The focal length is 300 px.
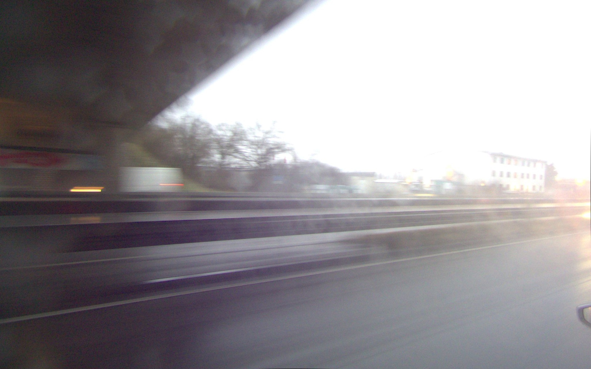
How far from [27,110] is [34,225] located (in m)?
20.8

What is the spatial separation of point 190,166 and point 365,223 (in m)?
33.7

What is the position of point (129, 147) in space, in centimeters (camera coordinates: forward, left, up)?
(1743, 968, 215)

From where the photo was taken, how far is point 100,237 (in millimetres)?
4724

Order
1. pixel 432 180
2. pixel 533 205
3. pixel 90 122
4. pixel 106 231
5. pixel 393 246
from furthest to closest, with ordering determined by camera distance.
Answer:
pixel 432 180
pixel 90 122
pixel 533 205
pixel 393 246
pixel 106 231

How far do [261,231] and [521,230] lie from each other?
1012cm

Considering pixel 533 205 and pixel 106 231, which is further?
pixel 533 205

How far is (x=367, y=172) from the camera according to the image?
48.7 metres

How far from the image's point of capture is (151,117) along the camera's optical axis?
855 inches

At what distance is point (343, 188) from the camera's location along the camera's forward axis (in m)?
37.3

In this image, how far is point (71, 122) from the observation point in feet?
75.3

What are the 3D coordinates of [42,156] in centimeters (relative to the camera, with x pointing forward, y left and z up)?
(2764, 2331, 266)

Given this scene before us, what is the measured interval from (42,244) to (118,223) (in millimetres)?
1255

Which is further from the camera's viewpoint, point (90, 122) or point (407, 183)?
point (407, 183)

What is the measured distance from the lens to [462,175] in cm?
7029

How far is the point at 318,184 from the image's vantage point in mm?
35519

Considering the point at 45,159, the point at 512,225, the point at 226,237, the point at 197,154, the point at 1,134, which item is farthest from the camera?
the point at 197,154

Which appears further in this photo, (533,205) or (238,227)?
(533,205)

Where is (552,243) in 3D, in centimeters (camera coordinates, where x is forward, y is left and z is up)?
(851, -716, -154)

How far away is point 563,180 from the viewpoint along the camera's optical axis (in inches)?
1764

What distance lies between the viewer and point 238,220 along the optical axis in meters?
6.26

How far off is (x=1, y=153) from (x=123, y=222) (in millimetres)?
30729

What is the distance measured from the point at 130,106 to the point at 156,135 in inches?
963
